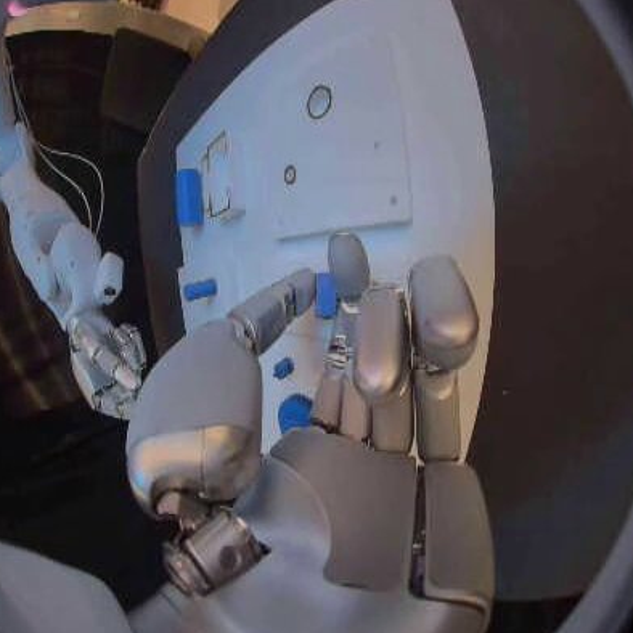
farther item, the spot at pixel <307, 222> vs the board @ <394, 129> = the spot at pixel <307, 222>
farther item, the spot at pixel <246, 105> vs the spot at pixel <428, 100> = the spot at pixel <246, 105>
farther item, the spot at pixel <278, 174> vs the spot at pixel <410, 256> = the spot at pixel <278, 174>
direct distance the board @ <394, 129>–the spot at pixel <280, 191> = 96 mm
